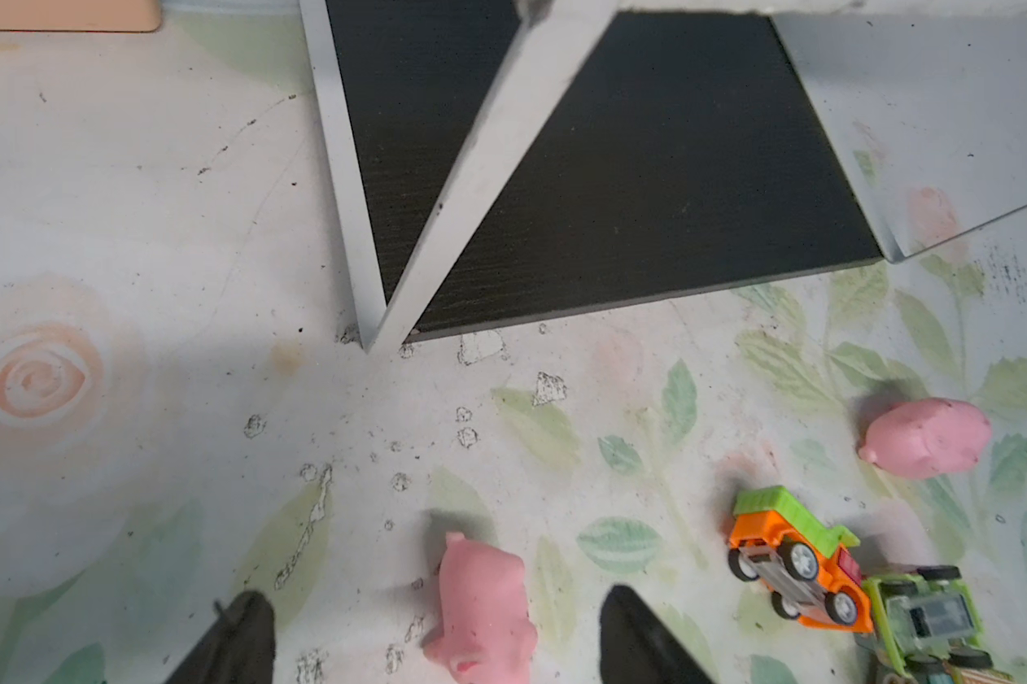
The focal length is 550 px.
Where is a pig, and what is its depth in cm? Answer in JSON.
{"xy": [487, 643], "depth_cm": 16.9}
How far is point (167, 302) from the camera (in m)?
0.202
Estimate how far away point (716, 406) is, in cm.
24.7
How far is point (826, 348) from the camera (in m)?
0.275
